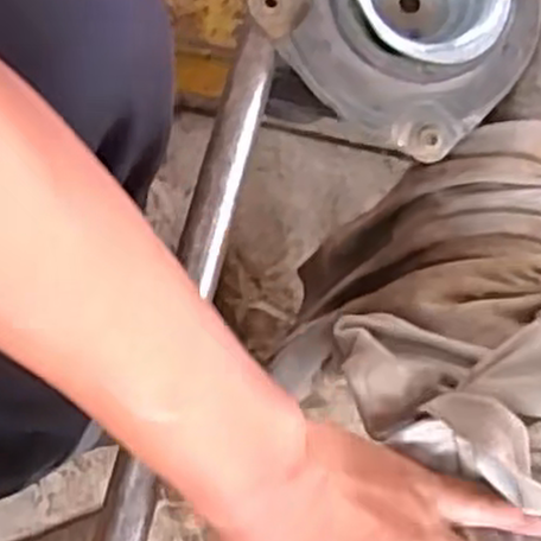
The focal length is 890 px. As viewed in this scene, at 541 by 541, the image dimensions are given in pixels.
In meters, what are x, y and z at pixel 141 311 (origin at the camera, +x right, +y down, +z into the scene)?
(-0.043, 0.013, 0.296)

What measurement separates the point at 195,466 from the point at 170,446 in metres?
0.01

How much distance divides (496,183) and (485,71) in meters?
0.06

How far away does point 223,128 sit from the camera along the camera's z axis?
421 mm

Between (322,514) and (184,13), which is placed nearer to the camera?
(322,514)

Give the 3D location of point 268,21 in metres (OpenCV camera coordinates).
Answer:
(0.000, -0.124, 0.436)

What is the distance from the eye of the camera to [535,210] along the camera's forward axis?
1.467ft

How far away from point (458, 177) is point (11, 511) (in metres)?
0.43

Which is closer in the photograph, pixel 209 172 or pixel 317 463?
pixel 317 463

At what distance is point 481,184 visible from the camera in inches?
18.03

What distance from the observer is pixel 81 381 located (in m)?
0.30

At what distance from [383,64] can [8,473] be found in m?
0.37

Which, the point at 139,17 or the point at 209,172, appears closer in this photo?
the point at 139,17

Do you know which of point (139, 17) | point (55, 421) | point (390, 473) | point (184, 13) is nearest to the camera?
point (139, 17)

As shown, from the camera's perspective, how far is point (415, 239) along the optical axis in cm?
47.4

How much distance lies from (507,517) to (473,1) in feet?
0.77

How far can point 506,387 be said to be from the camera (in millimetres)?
395

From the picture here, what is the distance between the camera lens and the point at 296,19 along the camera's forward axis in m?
0.43

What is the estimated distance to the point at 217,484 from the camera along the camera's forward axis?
33.4cm

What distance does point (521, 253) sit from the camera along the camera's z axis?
43.6 cm

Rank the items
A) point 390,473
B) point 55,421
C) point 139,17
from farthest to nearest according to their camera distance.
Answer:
point 55,421 > point 390,473 > point 139,17

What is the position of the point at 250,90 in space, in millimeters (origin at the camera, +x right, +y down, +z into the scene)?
(-9, -88, 429)

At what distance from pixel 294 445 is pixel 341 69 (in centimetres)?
17.9
